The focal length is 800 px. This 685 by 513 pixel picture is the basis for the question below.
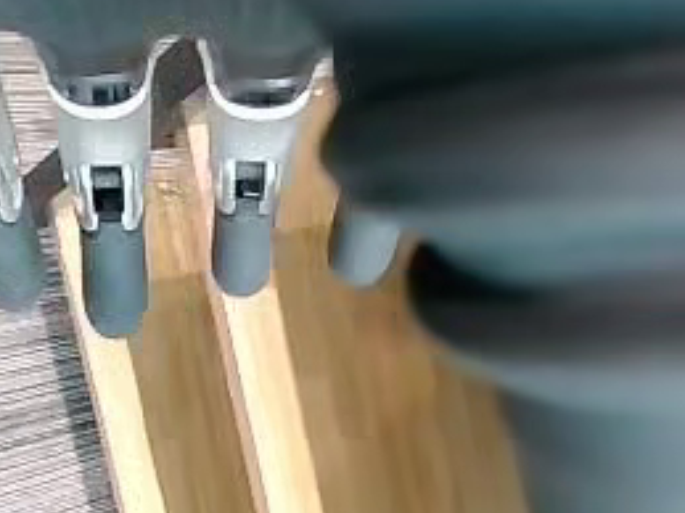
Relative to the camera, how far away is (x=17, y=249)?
0.461 feet

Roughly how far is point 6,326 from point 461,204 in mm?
562

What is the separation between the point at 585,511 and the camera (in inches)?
2.61

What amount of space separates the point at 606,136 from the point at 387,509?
1.267 ft

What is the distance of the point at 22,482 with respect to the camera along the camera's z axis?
1.774 ft

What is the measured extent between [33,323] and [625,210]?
57.5cm

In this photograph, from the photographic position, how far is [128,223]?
0.144 m

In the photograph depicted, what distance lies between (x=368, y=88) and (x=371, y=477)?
0.369m

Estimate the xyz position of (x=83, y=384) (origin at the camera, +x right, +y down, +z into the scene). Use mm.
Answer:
(-199, 95, 591)

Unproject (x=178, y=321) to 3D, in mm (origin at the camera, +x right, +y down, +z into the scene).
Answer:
(-111, 42, 542)

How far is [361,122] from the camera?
0.214ft

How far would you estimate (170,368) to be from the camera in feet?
1.747

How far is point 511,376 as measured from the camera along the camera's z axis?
0.209ft

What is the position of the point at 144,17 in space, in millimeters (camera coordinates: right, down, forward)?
(-18, -22, 76)

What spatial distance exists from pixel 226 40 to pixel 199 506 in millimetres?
492

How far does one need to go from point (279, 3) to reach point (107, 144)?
0.201ft

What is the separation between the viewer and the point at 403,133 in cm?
6.2

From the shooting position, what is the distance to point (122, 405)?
510 millimetres
